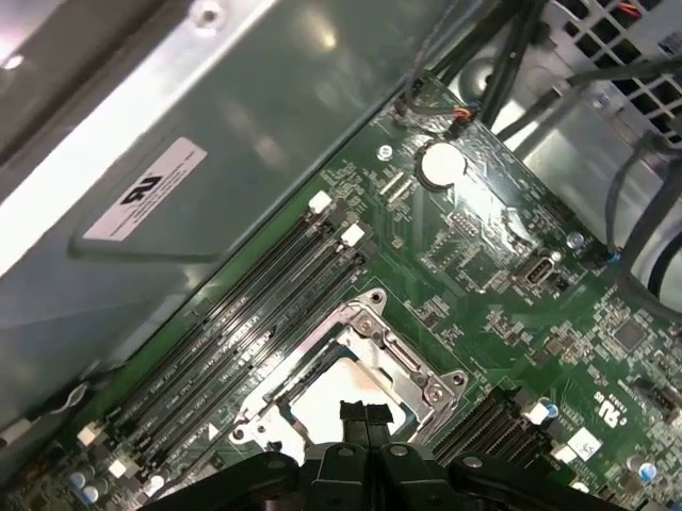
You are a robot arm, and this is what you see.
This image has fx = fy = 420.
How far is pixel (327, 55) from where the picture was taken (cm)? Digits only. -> 11.4
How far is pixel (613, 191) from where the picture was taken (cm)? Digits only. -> 21.8
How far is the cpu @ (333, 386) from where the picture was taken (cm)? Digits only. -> 19.7
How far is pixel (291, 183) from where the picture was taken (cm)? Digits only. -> 19.5
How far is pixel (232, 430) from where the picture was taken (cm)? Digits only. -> 20.5
